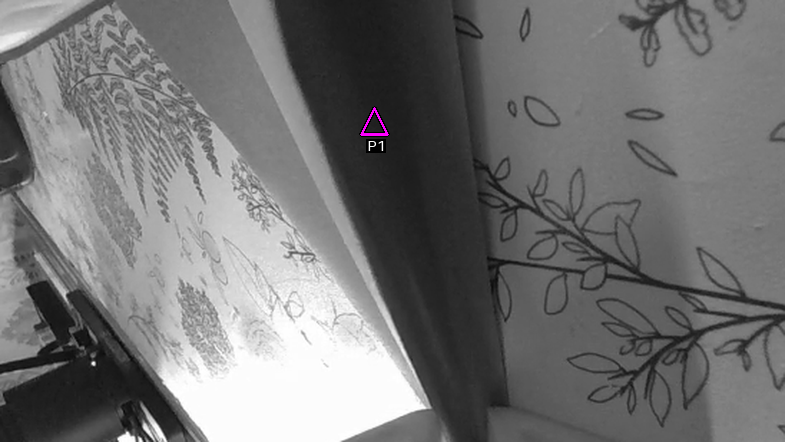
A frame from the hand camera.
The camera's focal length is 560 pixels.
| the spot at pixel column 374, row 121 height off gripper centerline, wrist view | Up 5cm |
